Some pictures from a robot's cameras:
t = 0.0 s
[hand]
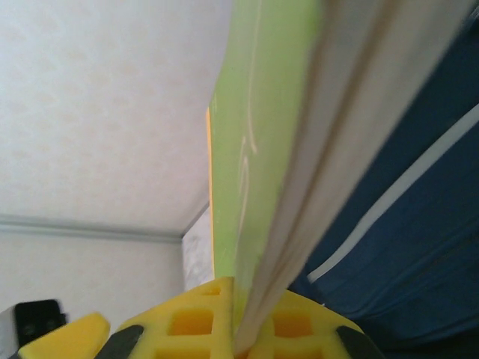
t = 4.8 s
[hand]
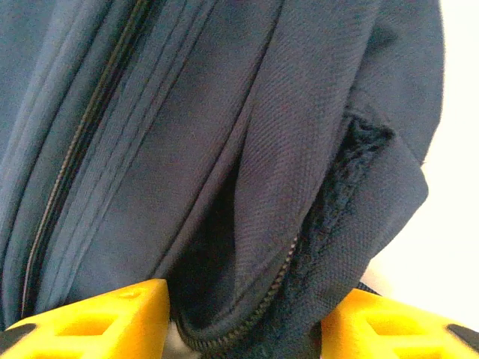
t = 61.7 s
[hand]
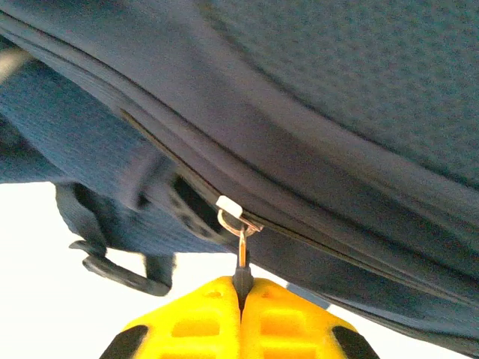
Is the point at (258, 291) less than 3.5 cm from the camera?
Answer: No
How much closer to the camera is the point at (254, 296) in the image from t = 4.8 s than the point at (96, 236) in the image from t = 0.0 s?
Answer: 72.4 cm
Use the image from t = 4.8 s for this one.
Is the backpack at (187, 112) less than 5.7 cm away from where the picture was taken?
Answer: No
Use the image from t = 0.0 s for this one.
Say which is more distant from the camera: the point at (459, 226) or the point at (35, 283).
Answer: The point at (35, 283)
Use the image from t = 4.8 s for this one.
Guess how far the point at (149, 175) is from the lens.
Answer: About 8.5 cm
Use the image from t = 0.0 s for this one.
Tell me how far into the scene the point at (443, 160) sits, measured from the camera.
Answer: About 21.8 cm
